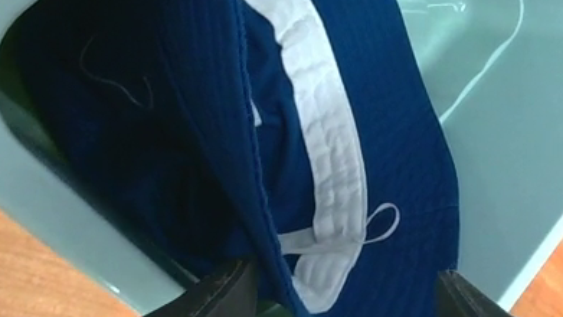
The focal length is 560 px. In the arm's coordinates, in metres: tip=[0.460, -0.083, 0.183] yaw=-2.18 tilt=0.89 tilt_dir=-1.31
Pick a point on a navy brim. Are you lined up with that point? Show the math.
Navy brim: pixel (393, 287)
Spot straight below the gripper: (188, 200)
Offset right in the picture ≈ 0.085 m
Offset up in the picture ≈ -0.045 m
Picture right, in the arm's axes = (cos(yaw), sin(yaw)) = (cos(-2.18), sin(-2.18)) = (-0.572, -0.820)
Picture up, in the arm's axes = (-sin(yaw), cos(yaw)) = (0.820, -0.572)
Move = offset right × picture right + offset up × picture up = 0.085 × (-0.572, -0.820) + (-0.045) × (0.820, -0.572) = (-0.086, -0.044) m
Goal = tip + move = (0.460, -0.083) + (-0.086, -0.044) = (0.374, -0.127) m
Length of the move = √((-0.086)² + (-0.044)²) = 0.097 m
Lined up (within 0.02 m)? 0.097 ≥ 0.02, so no
